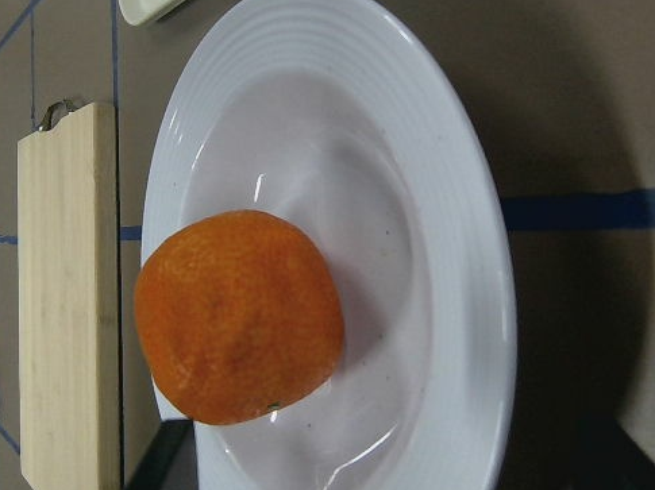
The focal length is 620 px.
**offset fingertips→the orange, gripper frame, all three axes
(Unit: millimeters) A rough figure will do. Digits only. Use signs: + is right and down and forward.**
-43, -21, 41

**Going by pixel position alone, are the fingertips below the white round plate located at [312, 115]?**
yes

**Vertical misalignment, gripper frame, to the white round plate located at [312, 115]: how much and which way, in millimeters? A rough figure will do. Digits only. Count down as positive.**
-85

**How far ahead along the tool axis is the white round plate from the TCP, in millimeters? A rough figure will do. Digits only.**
79

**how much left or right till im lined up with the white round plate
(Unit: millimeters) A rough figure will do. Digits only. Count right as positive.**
-21

